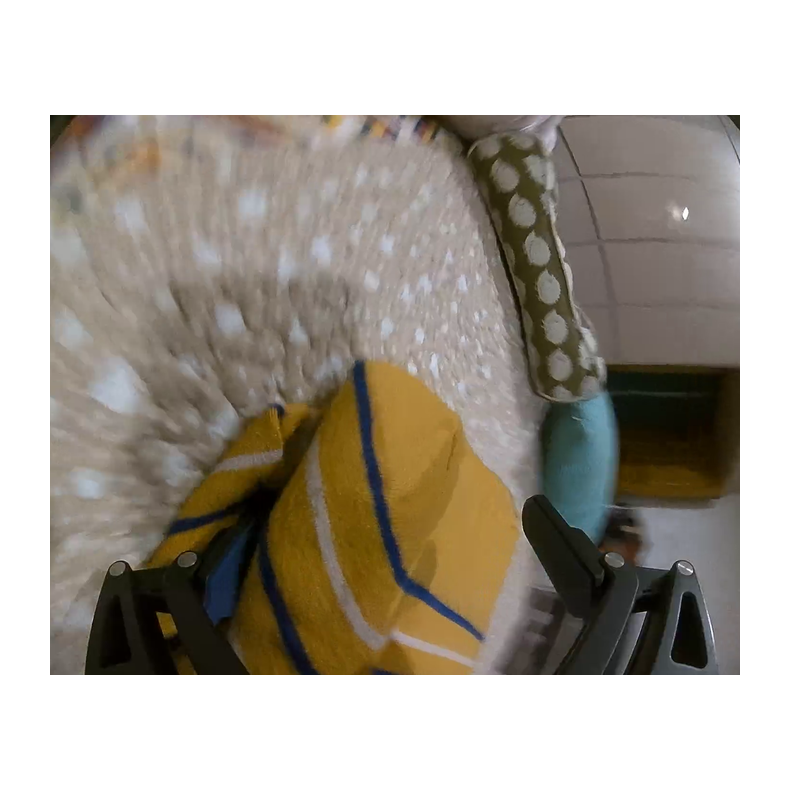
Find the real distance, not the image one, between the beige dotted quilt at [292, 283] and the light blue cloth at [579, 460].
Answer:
0.463 metres.
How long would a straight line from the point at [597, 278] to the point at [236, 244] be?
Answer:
2.056 metres.
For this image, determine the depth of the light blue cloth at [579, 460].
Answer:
0.392 metres.
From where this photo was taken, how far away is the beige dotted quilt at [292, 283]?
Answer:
0.095 metres.
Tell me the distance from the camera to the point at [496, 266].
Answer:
0.264 metres.
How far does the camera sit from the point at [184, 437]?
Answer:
0.067 metres.
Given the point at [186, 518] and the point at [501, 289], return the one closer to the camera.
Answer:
The point at [186, 518].
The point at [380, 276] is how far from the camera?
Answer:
0.132 metres.
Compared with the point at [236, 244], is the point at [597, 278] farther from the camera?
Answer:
Yes.
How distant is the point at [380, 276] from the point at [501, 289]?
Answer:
0.187 metres.
